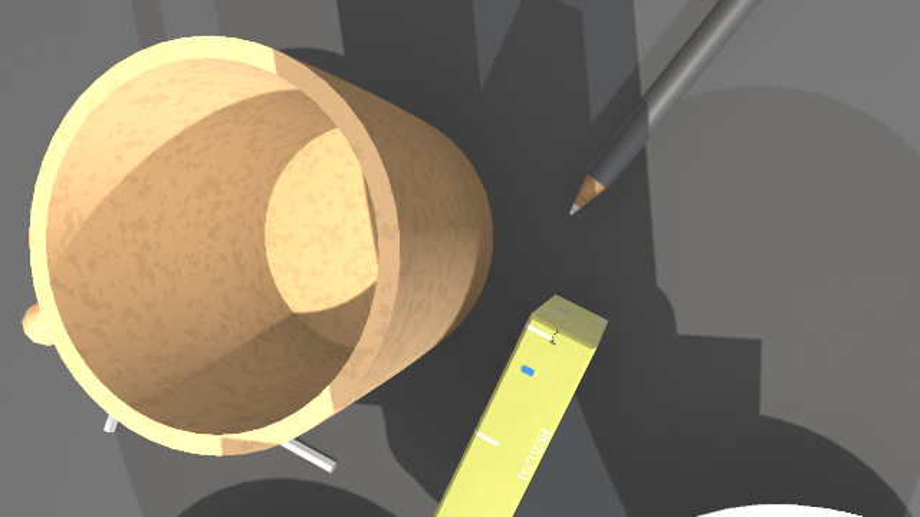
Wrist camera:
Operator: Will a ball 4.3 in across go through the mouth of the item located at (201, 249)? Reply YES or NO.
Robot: NO
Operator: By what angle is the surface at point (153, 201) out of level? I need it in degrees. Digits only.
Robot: 89
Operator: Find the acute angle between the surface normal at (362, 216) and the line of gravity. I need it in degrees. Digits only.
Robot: 0
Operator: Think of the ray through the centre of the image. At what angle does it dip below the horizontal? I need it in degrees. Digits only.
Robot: 75
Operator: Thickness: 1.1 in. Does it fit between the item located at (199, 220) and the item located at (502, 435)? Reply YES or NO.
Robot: NO
